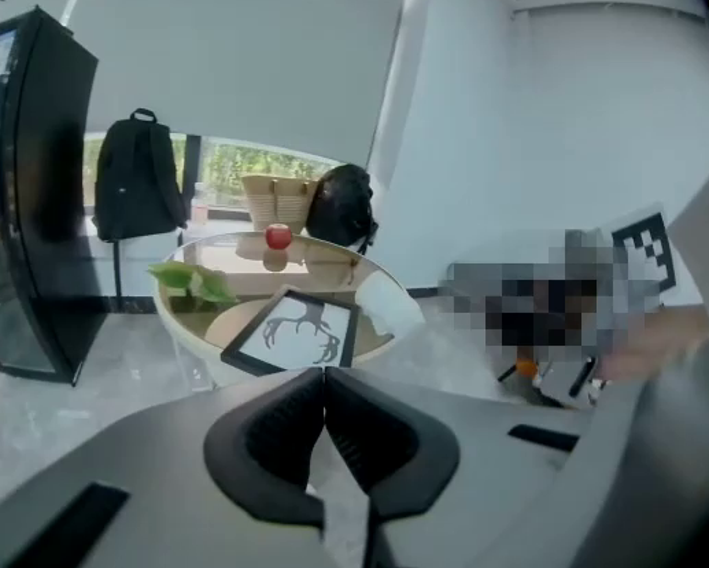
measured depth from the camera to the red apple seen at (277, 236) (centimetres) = 55
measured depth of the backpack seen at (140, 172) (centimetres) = 46
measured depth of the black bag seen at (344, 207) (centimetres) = 86
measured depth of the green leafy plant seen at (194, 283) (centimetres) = 30
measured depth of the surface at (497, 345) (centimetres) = 136
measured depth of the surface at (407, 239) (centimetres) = 127
